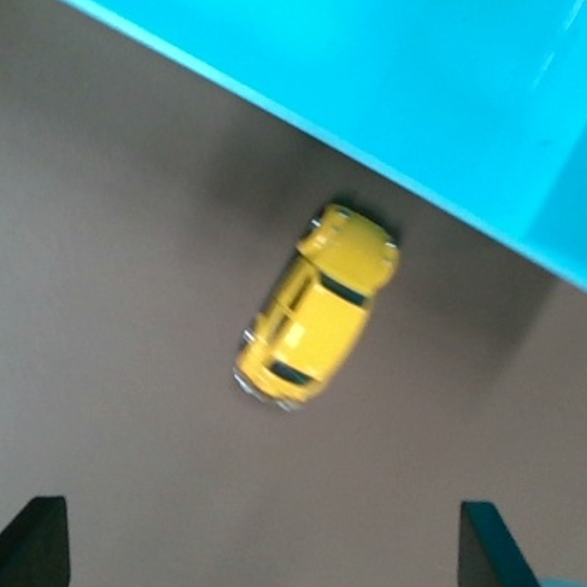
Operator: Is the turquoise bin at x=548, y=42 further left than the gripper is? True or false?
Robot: False.
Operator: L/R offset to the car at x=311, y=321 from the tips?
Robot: 1.2 cm right.
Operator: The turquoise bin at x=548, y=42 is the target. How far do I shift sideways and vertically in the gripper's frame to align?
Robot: 14.1 cm right, then 16.2 cm up.
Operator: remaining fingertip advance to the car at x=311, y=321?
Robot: Approx. 17.6 cm.
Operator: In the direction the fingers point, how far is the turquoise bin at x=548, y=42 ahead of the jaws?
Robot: Approx. 21.7 cm.
